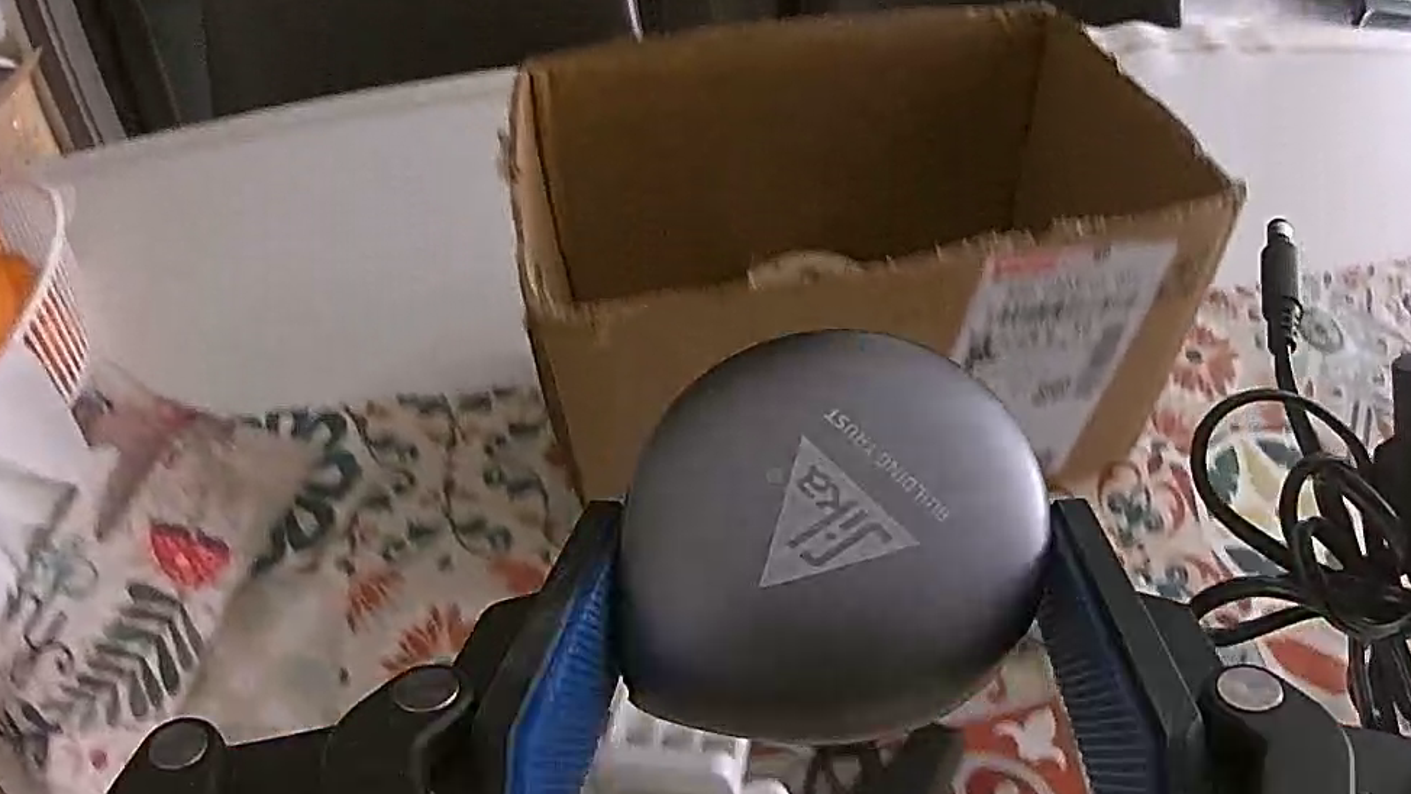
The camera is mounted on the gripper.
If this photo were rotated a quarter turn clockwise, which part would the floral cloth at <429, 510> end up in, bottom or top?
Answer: top
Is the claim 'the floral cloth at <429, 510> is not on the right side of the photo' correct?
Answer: yes
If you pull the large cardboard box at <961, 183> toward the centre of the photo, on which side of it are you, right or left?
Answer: left
